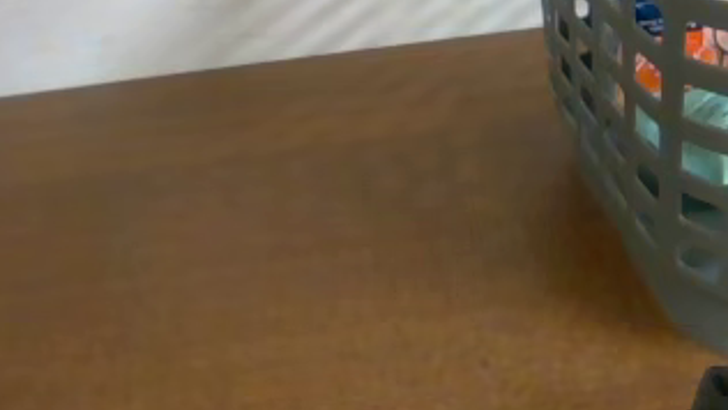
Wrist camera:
The camera sees the spot at (335, 224) at a depth of 16.7in.
Looking at the spot at (335, 169) and the spot at (653, 314), the camera sits closer to the spot at (653, 314).
The camera sees the spot at (459, 266) at a depth of 15.2in.
The Euclidean distance from the spot at (56, 130) to the spot at (459, 266) measures 13.5in.
Looking through the camera, the spot at (215, 395) is about 13.0in away.
The spot at (300, 321) is at a depth of 14.2in.
The image puts the spot at (56, 130) at a depth of 21.9in.
